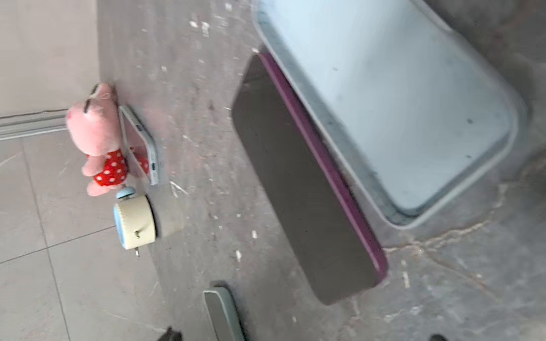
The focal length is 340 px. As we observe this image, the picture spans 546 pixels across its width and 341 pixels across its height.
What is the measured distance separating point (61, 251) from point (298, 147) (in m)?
0.781

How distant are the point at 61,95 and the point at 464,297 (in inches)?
36.95

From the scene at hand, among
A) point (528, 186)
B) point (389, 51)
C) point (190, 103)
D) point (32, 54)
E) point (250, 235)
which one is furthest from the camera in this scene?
point (32, 54)

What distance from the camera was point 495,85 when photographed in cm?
10.9

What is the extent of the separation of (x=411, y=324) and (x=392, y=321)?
0.042ft

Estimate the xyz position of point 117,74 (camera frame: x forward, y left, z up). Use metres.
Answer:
(0.633, 0.275, 0.163)

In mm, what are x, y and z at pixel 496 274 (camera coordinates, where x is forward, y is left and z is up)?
(125, -87, -38)

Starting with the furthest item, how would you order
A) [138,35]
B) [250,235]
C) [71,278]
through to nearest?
[71,278]
[138,35]
[250,235]

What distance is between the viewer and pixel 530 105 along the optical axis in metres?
0.102

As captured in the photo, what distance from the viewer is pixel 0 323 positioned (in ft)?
2.355

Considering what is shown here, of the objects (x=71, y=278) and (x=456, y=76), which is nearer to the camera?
(x=456, y=76)

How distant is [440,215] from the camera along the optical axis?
0.141 metres

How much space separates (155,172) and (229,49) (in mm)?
320

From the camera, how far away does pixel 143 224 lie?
628 mm

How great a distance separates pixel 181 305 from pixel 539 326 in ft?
1.897

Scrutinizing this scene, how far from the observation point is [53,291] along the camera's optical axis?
766mm

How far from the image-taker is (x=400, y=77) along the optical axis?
0.457ft

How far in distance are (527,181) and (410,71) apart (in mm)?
58

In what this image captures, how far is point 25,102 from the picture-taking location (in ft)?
2.704

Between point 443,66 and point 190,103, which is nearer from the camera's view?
point 443,66

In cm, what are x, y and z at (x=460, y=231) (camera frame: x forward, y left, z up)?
(13.4, -7.7, -2.3)

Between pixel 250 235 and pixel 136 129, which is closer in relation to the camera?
pixel 250 235

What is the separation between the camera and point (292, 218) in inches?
8.98
